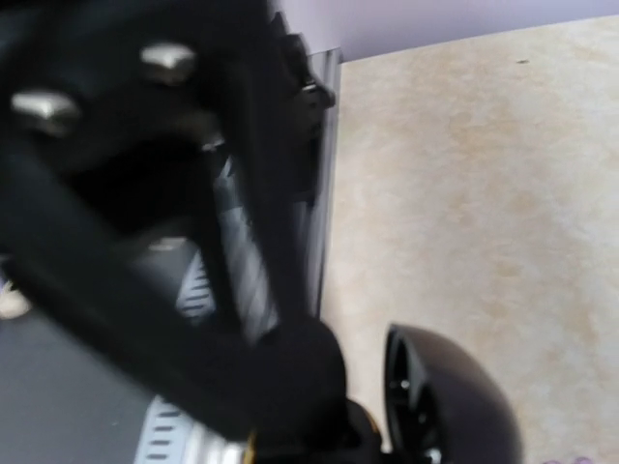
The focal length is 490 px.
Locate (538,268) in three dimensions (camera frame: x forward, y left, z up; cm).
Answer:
(34.1, -17.1, -2.6)

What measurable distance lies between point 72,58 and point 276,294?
48mm

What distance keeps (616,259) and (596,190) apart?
7.4 cm

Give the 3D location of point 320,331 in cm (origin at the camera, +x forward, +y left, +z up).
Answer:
(7.8, -0.3, -1.6)

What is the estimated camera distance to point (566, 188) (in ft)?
1.259

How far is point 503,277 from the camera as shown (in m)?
0.345

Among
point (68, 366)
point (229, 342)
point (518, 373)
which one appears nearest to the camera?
point (229, 342)

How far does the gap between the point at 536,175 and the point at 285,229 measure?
0.387 metres

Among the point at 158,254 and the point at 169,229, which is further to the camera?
the point at 158,254

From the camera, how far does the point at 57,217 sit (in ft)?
0.206

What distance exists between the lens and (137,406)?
36.1 cm

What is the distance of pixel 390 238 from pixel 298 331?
33.7cm

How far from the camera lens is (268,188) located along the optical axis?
7.8 cm

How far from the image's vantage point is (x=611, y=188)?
1.207 ft

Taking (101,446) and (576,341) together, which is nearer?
(576,341)

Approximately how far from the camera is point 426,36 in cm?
66.6

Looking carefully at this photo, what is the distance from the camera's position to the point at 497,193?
0.403 m

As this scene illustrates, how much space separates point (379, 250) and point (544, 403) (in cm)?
17.6

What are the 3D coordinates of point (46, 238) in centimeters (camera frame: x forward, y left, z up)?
(6.2, 3.5, -0.1)

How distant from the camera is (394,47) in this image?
68.5 cm

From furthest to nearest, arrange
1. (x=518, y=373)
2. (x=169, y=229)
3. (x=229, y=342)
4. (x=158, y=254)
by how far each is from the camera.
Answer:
(x=158, y=254) > (x=518, y=373) > (x=169, y=229) > (x=229, y=342)

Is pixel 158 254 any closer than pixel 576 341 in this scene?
No

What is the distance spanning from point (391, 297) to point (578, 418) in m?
0.156
